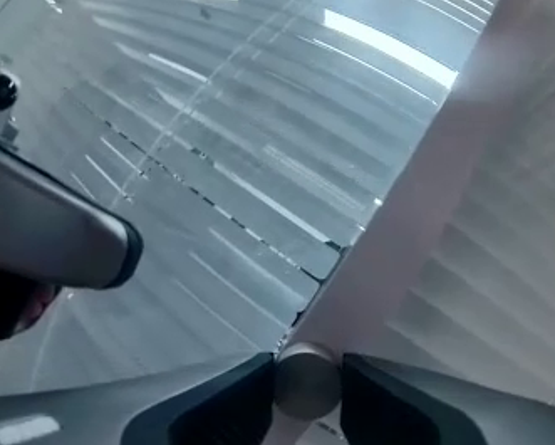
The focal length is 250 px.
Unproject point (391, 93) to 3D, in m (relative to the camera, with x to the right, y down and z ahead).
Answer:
(0.080, -0.094, 0.159)

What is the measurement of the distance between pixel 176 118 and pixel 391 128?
15.7cm

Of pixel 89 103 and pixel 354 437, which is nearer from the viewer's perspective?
pixel 354 437

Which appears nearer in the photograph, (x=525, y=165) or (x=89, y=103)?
(x=525, y=165)

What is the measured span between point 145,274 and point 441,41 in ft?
0.962

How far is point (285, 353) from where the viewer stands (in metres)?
0.104

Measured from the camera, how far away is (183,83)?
0.192m

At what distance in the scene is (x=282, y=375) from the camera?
99 millimetres

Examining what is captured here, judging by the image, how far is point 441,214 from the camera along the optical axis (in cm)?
10.5

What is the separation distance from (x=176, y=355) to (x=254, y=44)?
242 mm

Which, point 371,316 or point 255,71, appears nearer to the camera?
point 371,316

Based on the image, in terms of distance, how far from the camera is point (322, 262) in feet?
0.472

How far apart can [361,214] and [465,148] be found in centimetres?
6.8

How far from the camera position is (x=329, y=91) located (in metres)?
0.166

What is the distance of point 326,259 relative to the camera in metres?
0.144

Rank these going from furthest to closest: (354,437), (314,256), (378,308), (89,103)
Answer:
(89,103)
(314,256)
(378,308)
(354,437)

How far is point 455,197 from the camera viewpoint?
104 mm

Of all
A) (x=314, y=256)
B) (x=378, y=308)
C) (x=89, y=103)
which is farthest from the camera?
(x=89, y=103)

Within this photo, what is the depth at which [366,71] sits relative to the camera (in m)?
0.166

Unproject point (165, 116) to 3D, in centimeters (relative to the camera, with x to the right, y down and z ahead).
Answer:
(-8.9, -8.3, 18.7)

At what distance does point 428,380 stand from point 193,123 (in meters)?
0.201

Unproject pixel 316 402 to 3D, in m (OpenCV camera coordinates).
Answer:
(0.015, 0.078, 0.095)

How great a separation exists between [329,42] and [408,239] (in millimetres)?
170
